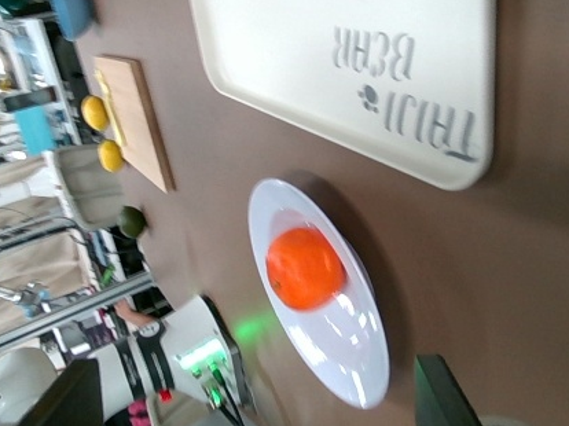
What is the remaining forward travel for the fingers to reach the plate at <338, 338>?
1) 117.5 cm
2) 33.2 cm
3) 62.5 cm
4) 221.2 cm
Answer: 2
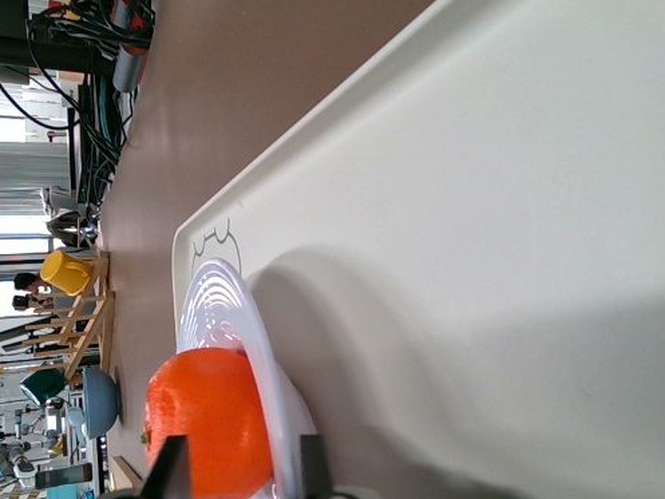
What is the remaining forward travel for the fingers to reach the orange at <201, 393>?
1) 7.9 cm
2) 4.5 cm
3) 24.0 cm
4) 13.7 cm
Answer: 2
